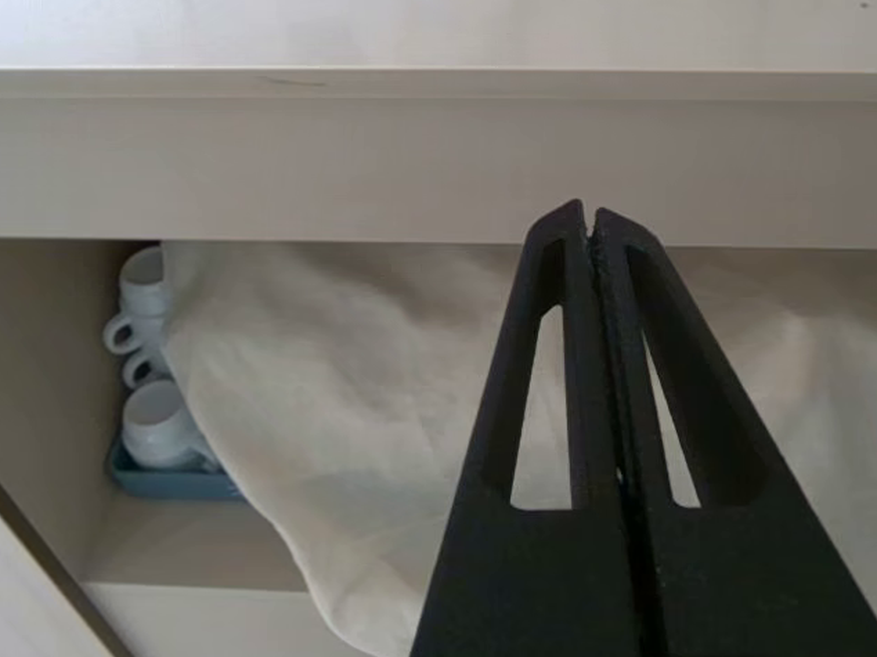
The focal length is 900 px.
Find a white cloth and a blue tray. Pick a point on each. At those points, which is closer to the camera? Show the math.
White cloth: at (328, 338), depth ≈ 70.9 cm
Blue tray: at (151, 483), depth ≈ 78.3 cm
Comparison: 70.9 < 78.3
Answer: white cloth
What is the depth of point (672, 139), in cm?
39.8
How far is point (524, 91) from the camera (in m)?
0.39
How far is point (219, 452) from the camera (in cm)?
71.3
